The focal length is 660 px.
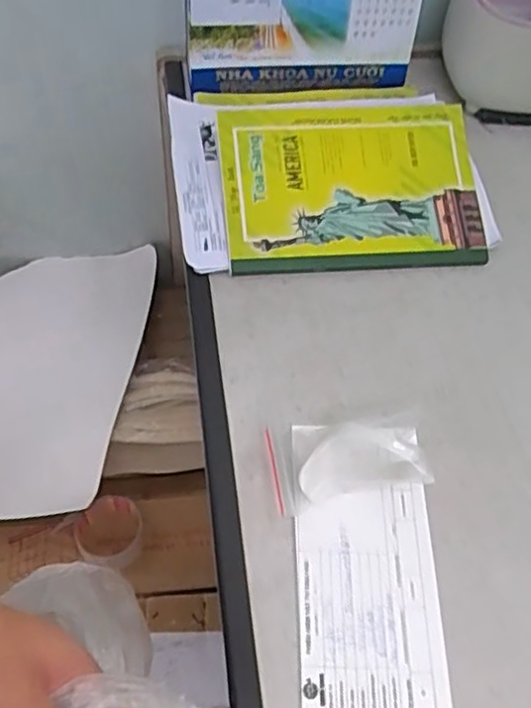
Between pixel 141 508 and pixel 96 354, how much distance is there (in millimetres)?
218

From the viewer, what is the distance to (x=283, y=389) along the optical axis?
549 millimetres

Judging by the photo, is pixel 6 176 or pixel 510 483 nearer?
pixel 510 483

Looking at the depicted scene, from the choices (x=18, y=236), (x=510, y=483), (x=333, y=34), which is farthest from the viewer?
(x=18, y=236)

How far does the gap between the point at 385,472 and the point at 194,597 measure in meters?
0.425

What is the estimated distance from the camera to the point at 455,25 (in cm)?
75.1

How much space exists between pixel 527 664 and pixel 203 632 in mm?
447

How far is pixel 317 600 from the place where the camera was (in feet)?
1.506

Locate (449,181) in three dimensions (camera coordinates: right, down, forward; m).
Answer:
(0.180, -0.169, 0.651)

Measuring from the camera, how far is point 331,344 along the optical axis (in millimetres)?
579

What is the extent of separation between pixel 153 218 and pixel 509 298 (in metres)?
0.581

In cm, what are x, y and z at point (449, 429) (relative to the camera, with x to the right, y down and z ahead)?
(15.1, 6.2, 53.9)

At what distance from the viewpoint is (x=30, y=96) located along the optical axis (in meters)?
0.780

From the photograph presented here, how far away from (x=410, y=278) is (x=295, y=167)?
15.5cm

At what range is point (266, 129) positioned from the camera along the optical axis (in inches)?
25.54

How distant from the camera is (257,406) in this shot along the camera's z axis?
538 millimetres

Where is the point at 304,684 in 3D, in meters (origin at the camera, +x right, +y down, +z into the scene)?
(0.026, 0.219, 0.429)

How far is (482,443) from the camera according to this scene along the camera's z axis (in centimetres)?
53.7

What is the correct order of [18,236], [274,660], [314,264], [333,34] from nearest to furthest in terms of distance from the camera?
[274,660]
[314,264]
[333,34]
[18,236]

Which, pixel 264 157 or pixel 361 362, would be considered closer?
pixel 361 362

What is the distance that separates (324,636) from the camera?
0.447 metres

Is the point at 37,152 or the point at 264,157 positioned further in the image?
the point at 37,152

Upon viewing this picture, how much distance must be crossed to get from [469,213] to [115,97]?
477 mm
